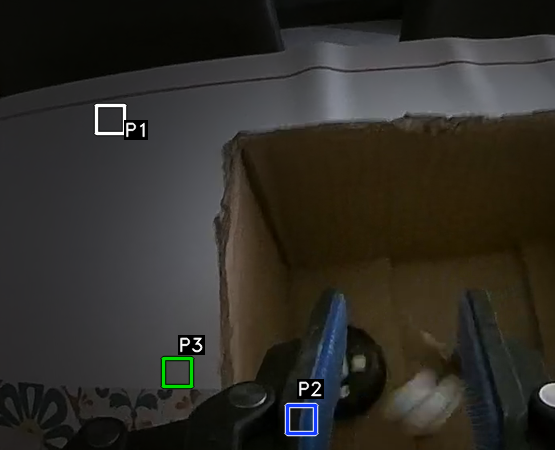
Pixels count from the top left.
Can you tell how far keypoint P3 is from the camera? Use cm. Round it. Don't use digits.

Thirty-two centimetres

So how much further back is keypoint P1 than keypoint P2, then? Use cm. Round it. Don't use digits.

Thirty-seven centimetres

